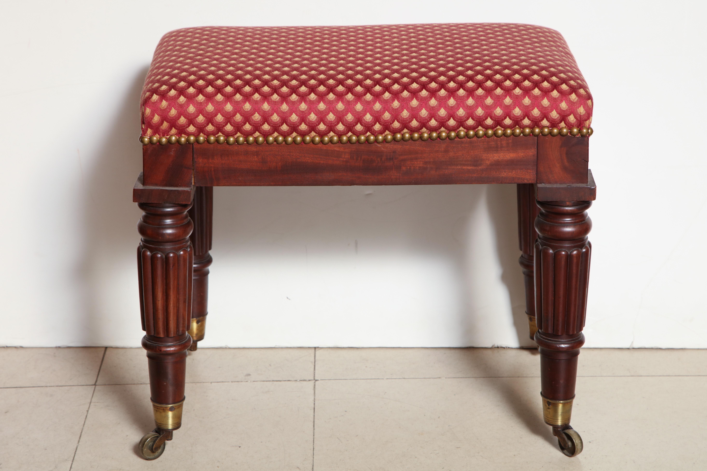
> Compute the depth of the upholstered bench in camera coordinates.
3.9 feet
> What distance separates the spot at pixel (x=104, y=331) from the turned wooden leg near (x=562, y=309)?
2.4 feet
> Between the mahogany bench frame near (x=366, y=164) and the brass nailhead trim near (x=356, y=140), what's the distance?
0.1 feet
